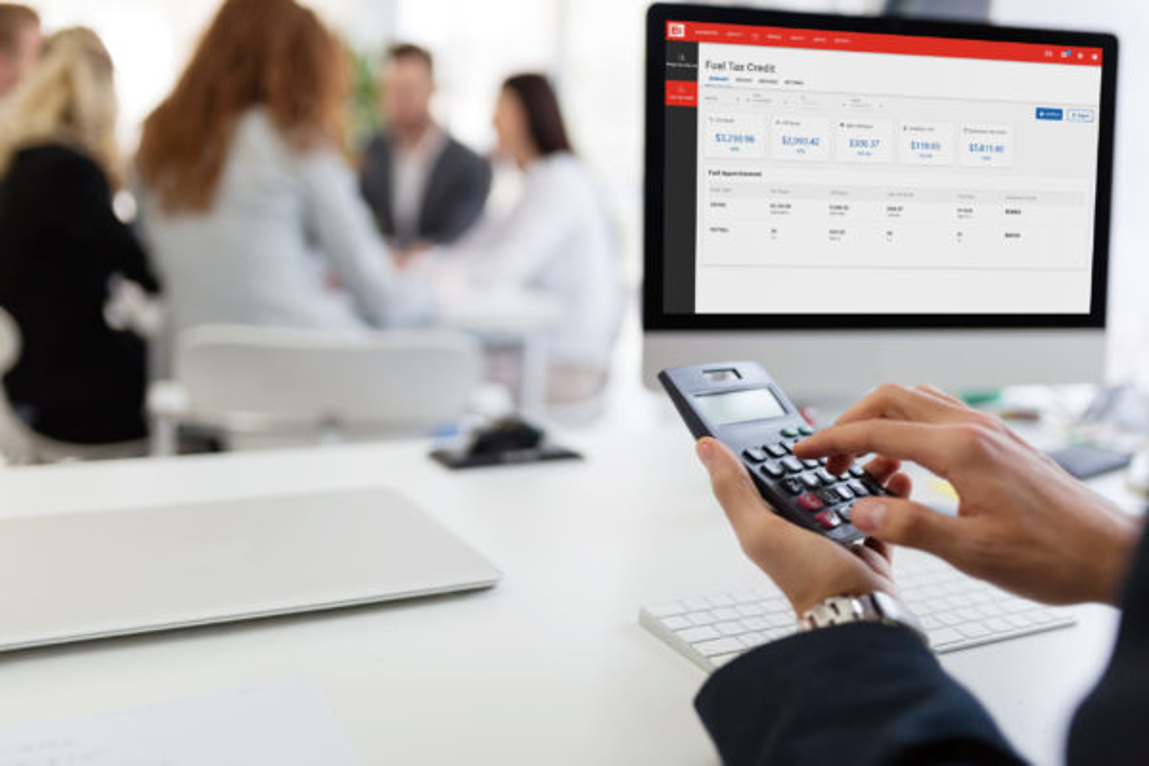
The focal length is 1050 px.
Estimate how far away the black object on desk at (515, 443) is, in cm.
114.5
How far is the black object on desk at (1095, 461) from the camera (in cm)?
118.4
